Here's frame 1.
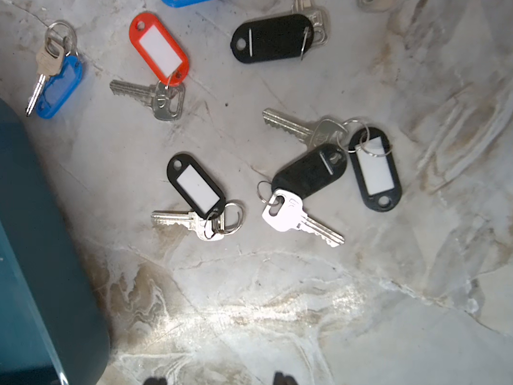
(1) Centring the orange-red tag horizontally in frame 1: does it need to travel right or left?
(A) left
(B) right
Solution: (B) right
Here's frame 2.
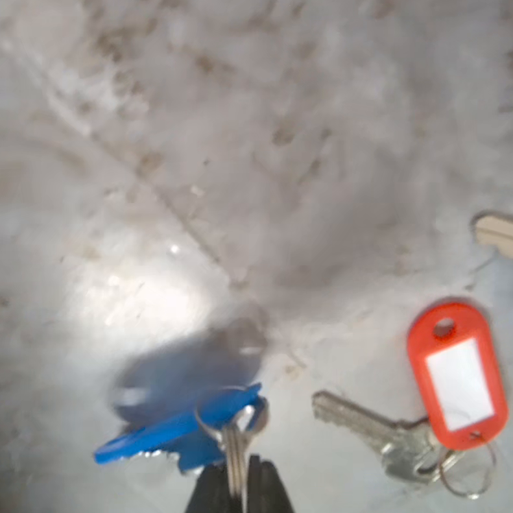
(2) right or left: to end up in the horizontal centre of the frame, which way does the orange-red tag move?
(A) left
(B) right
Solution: (A) left
